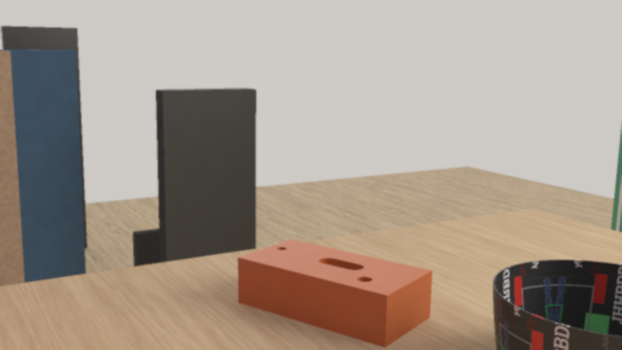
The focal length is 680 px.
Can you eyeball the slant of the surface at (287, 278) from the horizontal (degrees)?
Approximately 90 deg
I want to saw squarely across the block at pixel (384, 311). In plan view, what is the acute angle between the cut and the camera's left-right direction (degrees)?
Approximately 54 deg
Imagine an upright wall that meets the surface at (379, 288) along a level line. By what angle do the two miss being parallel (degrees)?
Approximately 89 deg
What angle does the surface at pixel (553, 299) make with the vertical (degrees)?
Approximately 7 deg
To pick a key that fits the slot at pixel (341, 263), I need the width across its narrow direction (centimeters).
Approximately 2 cm
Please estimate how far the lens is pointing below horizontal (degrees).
Approximately 10 deg
